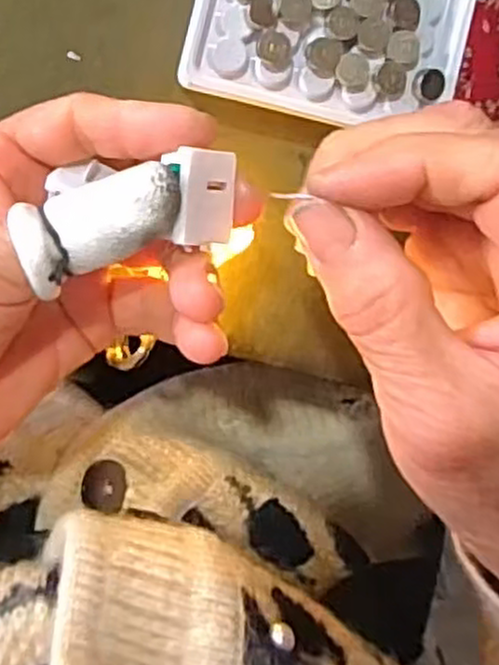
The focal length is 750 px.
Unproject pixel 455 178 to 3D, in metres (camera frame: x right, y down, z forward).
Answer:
(0.045, -0.035, 0.169)

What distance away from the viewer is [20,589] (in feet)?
0.766

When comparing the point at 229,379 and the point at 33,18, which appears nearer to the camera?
the point at 33,18

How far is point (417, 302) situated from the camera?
0.181m

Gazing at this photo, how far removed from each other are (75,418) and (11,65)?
149 millimetres

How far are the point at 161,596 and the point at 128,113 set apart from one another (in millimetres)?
133

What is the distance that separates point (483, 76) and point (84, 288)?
0.549ft

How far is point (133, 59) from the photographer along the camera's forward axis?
250mm

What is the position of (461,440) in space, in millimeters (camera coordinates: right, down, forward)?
(44, 21, 181)

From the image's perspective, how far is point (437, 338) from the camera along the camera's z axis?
18.3cm

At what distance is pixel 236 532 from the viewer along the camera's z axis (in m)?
0.330

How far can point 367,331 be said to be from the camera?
0.599ft

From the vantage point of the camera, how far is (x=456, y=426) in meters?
0.180

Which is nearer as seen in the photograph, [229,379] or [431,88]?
[431,88]

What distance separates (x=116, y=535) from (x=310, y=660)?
6.2 centimetres

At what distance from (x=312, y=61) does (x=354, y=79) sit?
1.5 centimetres

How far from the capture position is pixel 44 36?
0.239 meters

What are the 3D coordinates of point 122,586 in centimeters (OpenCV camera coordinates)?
(-3.6, 6.6, 22.2)

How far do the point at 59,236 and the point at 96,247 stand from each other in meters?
0.010

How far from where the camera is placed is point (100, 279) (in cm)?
23.6
